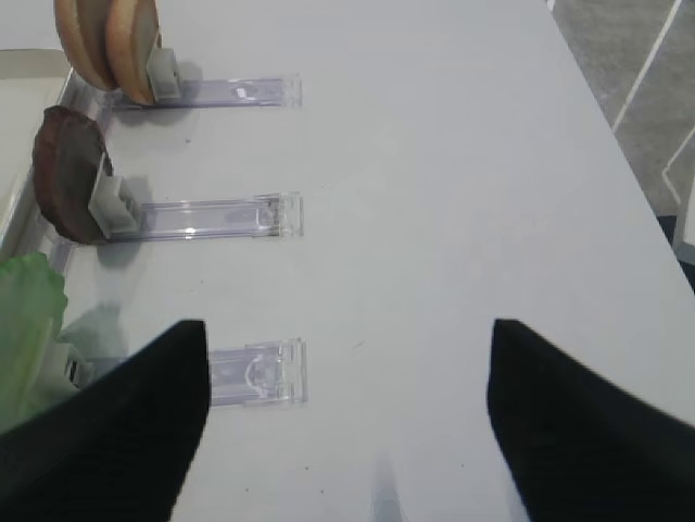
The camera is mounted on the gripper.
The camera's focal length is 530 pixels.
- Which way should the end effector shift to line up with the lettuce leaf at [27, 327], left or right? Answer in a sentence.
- With the gripper as reference, the lettuce leaf at [27, 327] sits to the left.
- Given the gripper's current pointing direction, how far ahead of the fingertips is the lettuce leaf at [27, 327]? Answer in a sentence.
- The axial distance from the jaws to the lettuce leaf at [27, 327] is 11.4 cm.
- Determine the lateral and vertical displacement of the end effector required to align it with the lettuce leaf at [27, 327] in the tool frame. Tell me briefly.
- Go 15.0 cm left and 6.0 cm down.
